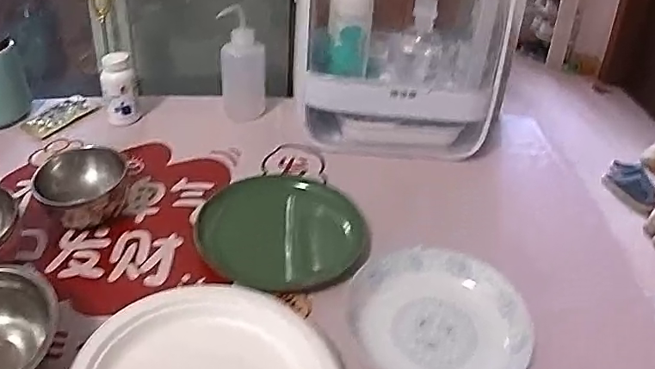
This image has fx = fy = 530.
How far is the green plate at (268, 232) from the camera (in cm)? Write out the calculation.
Physical size ≈ 17.9 cm
Edge pixels: (194, 234), (367, 234)
Size in pixels = 367 − 194 = 173 px
Depth = focal length × physical size / size in pixels = 530 × 17.9 / 173 = 54.8 cm
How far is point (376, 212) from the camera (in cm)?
59.4
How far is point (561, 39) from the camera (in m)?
2.696
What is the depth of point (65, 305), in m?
0.491
